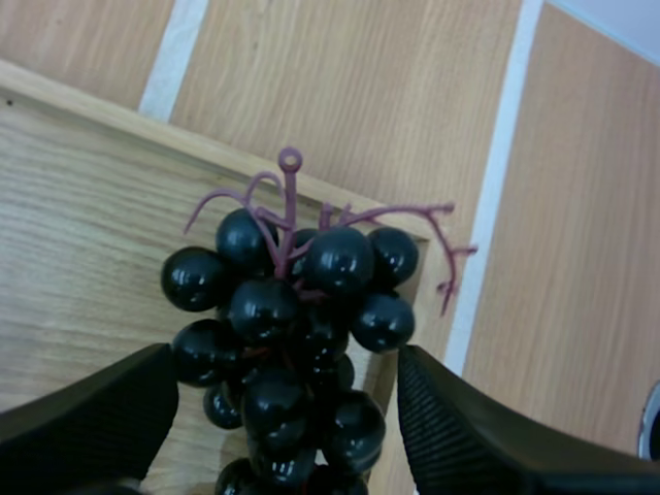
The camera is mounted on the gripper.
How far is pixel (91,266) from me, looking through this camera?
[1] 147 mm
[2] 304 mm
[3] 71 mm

[1]

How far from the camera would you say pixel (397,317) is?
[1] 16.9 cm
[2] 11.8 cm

[2]

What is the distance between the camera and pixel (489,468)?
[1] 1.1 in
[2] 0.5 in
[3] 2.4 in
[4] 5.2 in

[3]

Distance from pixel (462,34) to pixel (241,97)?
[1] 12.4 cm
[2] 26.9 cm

[1]

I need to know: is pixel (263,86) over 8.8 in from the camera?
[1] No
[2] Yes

[1]

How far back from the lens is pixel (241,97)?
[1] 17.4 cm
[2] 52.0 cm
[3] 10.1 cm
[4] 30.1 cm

[1]

